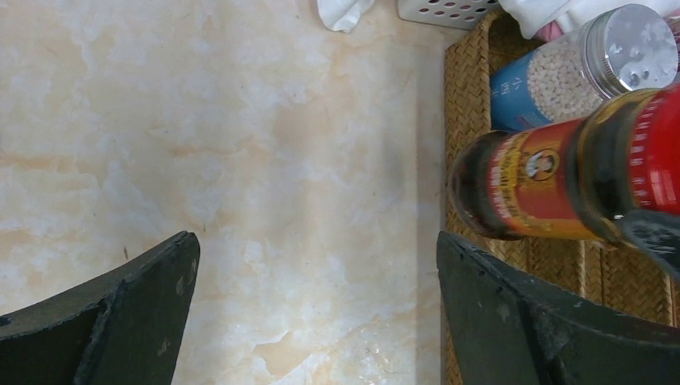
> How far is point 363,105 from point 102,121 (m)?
about 0.202m
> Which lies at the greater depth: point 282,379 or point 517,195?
point 282,379
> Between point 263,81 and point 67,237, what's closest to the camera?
point 67,237
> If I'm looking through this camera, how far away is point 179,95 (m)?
about 0.319m
